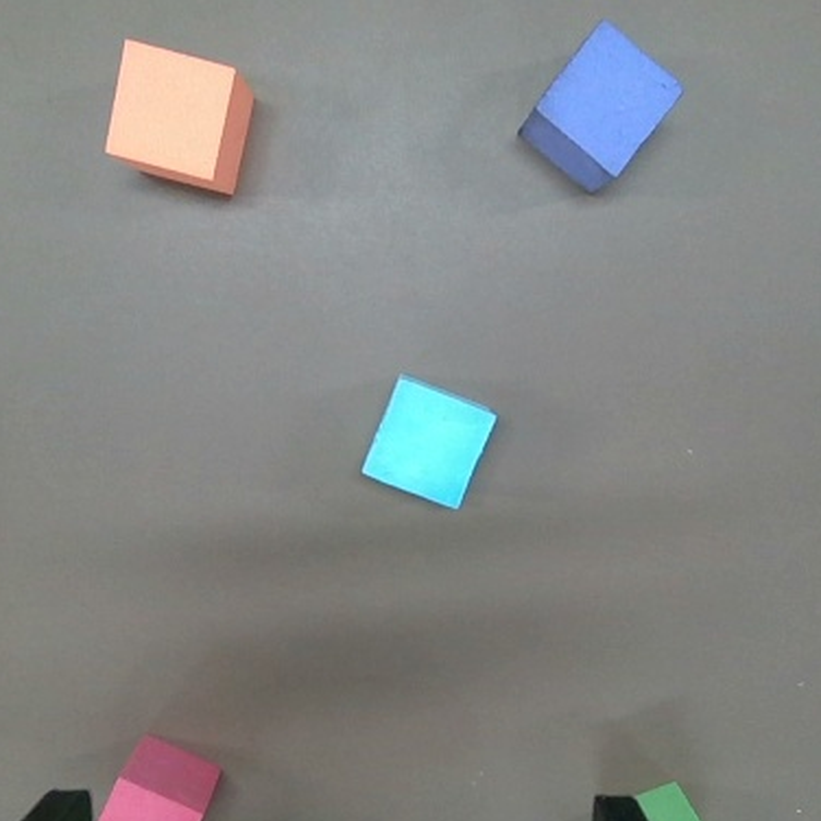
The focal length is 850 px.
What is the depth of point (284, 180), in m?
0.517
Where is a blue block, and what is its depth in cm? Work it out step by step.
Pixel: (429, 444)
Endpoints: (408, 494), (450, 393)
Apparent size = sqrt((450 - 408)^2 + (494 - 393)^2) = 109 px
Physical size ≈ 6.3 cm
Depth = focal length * physical size / apparent size = 850 * 6.3 / 109 = 49.1 cm
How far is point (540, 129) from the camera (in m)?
0.478
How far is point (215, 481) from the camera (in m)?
0.553
